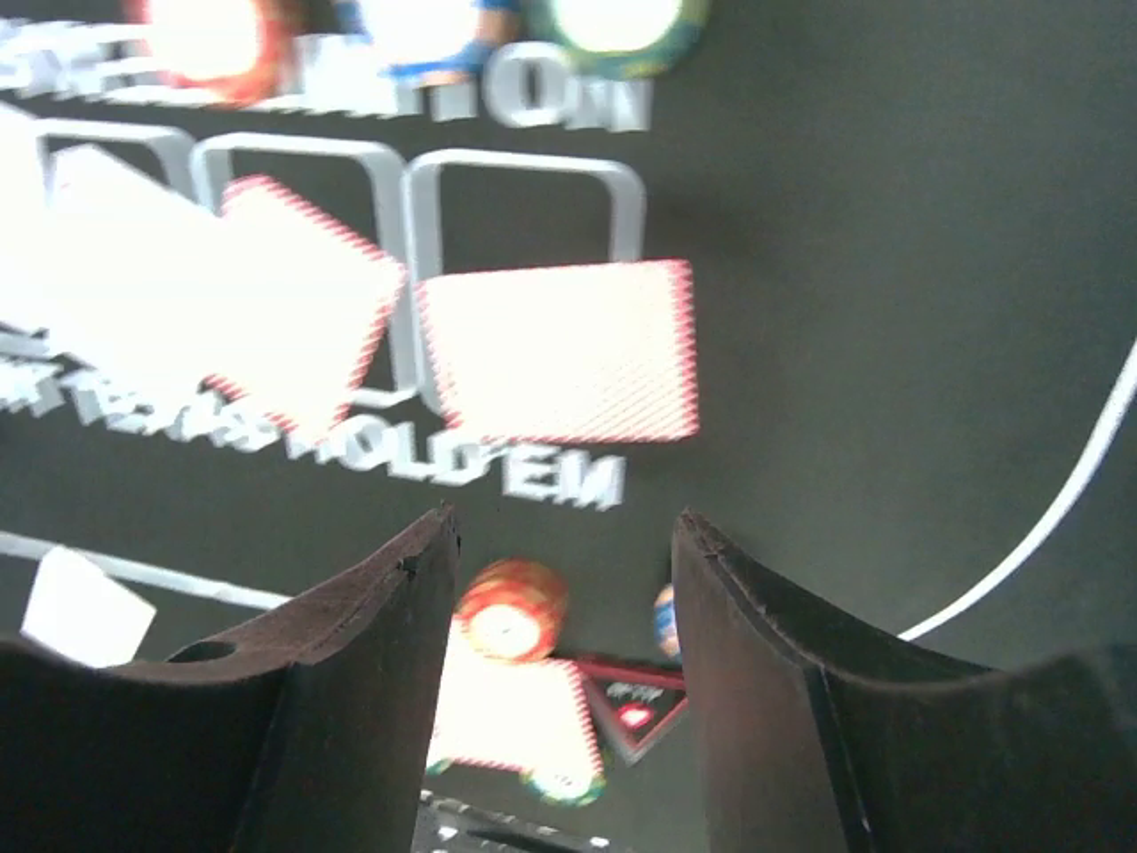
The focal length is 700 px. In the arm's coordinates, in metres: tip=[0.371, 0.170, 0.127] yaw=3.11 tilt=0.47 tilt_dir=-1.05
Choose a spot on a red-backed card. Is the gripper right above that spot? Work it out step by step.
Red-backed card: at (560, 349)
Going straight down, the gripper lands at: (642, 363)
Gap right in the picture ≈ -0.028 m
Gap up in the picture ≈ 0.002 m
Picture right, in the arm's axes = (cos(yaw), sin(yaw)) = (cos(3.11), sin(3.11)) = (-1.000, 0.032)
Picture up, in the arm's axes = (-sin(yaw), cos(yaw)) = (-0.032, -1.000)
Move = gap right · picture right + gap up · picture up = -0.028 · (-1.000, 0.032) + 0.002 · (-0.032, -1.000) = (0.028, -0.003) m
Target = tip + move = (0.371, 0.170) + (0.028, -0.003) = (0.399, 0.167) m
Length of the move = √(0.028² + (-0.003)²) = 0.028 m
Lined up (within 0.02 m)? 0.028 ≥ 0.02, so no
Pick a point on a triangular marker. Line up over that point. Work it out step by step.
Triangular marker: at (631, 699)
Going straight down, the gripper lands at: (642, 363)
Gap right in the picture ≈ 0.003 m
Gap up in the picture ≈ -0.160 m
Picture right, in the arm's axes = (cos(yaw), sin(yaw)) = (cos(3.11), sin(3.11)) = (-1.000, 0.032)
Picture up, in the arm's axes = (-sin(yaw), cos(yaw)) = (-0.032, -1.000)
Move = gap right · picture right + gap up · picture up = 0.003 · (-1.000, 0.032) + (-0.160) · (-0.032, -1.000) = (0.002, 0.160) m
Target = tip + move = (0.371, 0.170) + (0.002, 0.160) = (0.373, 0.330) m
Length of the move = √(0.002² + 0.160²) = 0.160 m
Lined up before moving (within 0.02 m)? 0.160 ≥ 0.02, so no
